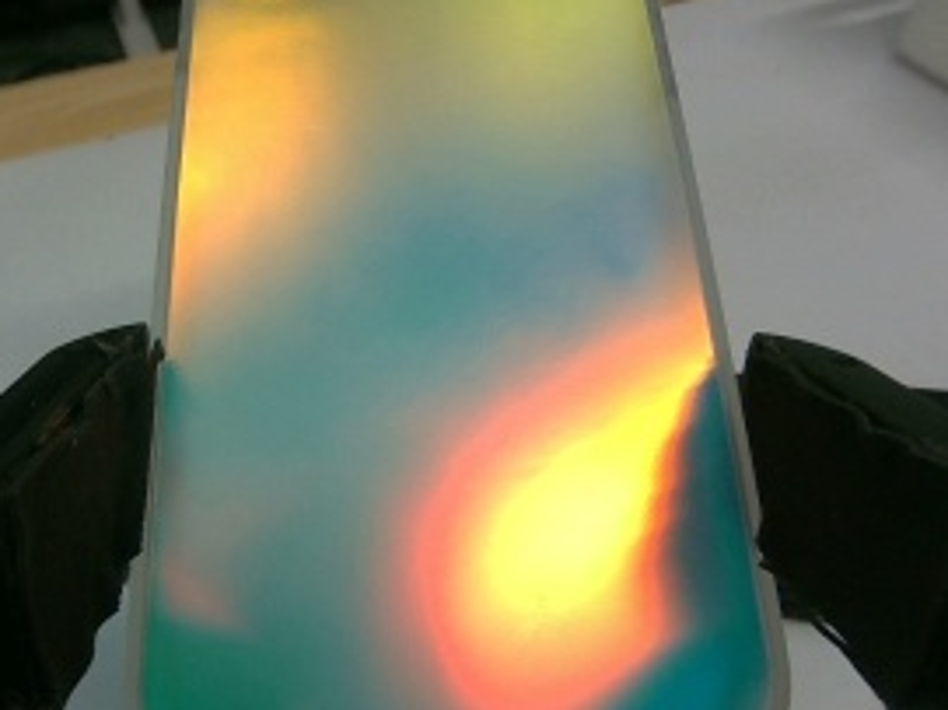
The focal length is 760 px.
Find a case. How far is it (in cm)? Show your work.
Location: (439, 334)
Endpoints: (166, 349), (725, 349)
Size in the image = 725 − 166 = 559 px
Real size ≈ 6.8 cm
Depth = focal length × real size / size in the image = 760 × 6.8 / 559 = 9.2 cm
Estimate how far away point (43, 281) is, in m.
0.274
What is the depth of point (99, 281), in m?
0.275
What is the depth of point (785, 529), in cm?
8.0
